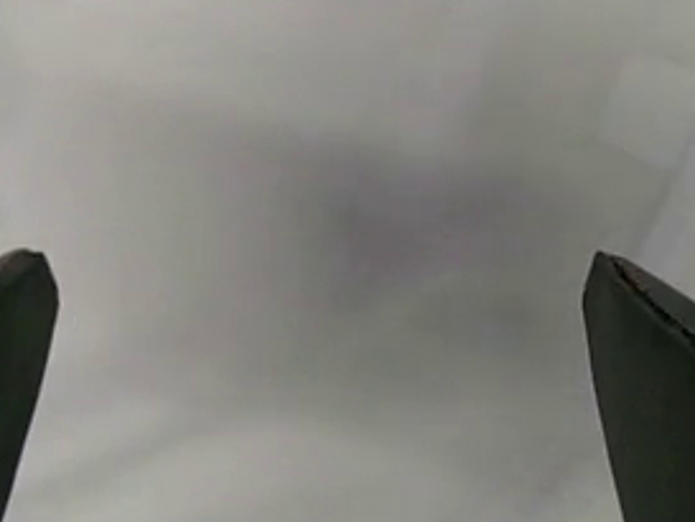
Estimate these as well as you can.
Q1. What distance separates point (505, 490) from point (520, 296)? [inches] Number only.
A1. 2.4

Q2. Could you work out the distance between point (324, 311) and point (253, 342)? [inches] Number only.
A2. 0.9

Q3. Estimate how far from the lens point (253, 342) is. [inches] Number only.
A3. 11.0

